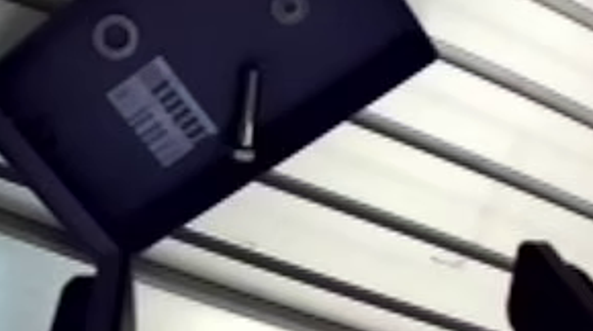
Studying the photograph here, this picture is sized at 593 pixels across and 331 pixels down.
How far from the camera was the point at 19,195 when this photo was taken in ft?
1.392

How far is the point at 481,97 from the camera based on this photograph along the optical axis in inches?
16.43

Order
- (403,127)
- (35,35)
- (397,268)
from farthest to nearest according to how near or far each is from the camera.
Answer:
(397,268), (403,127), (35,35)

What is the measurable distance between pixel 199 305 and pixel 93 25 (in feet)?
0.562

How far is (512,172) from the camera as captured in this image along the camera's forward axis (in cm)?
44.2

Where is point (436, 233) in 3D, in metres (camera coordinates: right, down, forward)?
(0.082, 0.040, 0.455)

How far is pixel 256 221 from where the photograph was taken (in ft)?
1.436

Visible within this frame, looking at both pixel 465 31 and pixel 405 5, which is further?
pixel 465 31

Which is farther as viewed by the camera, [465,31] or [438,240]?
[438,240]

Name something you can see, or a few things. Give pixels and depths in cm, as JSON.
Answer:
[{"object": "slotted table", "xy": [591, 90], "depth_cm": 41.8}, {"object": "white label", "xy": [160, 111], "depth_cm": 40.2}, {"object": "tray", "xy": [54, 121], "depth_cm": 40.1}]

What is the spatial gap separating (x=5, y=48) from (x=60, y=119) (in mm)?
49

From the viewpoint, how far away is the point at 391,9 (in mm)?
389

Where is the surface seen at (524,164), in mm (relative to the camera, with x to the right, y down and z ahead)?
(130, -1, 434)

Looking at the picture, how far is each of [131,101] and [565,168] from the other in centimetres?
24.6

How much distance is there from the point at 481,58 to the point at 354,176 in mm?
95

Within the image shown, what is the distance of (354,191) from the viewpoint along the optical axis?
0.434m

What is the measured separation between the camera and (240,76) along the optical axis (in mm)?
398

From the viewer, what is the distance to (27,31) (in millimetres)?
389
